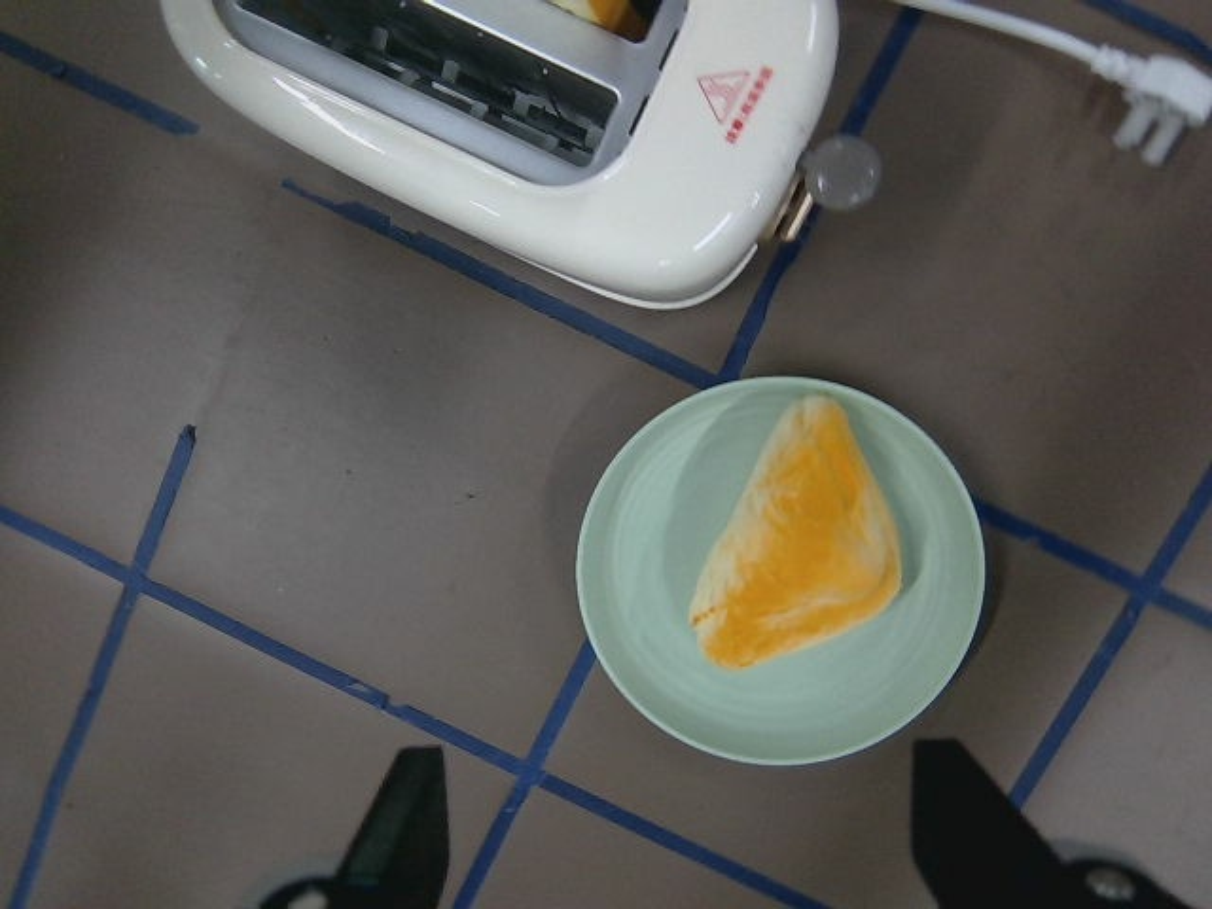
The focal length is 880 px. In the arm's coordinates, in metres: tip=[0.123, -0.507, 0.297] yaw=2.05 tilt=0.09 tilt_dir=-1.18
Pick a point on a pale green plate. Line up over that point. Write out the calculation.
Pale green plate: pixel (830, 699)
Spot straight below the gripper: (687, 518)
Offset right in the picture ≈ 0.074 m
Offset up in the picture ≈ -0.097 m
Picture right, in the arm's axes = (cos(yaw), sin(yaw)) = (cos(2.05), sin(2.05)) = (-0.461, 0.887)
Picture up, in the arm's axes = (-sin(yaw), cos(yaw)) = (-0.887, -0.461)
Move = offset right × picture right + offset up × picture up = 0.074 × (-0.461, 0.887) + (-0.097) × (-0.887, -0.461) = (0.052, 0.110) m
Target = tip + move = (0.123, -0.507) + (0.052, 0.110) = (0.175, -0.397) m
Distance to move = √(0.052² + 0.110²) = 0.122 m
Lined up before moving (within 0.02 m)? 0.122 ≥ 0.02, so no
